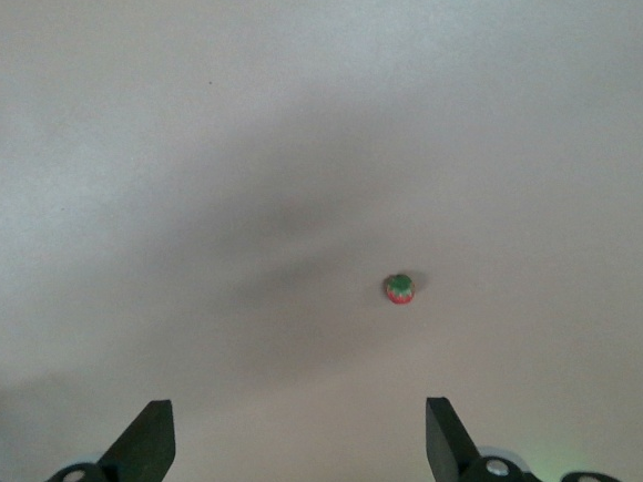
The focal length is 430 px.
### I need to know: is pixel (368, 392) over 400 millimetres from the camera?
yes

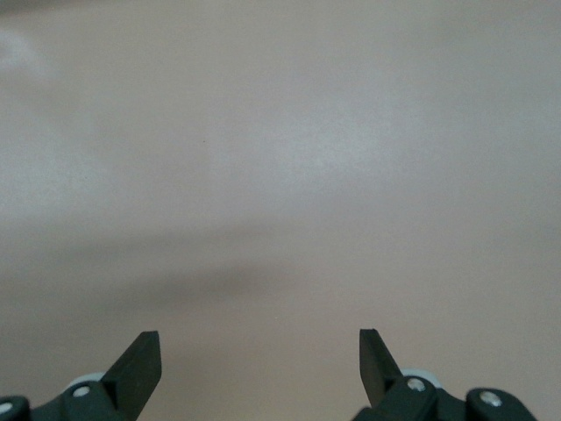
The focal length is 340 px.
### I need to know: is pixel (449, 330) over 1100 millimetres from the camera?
no

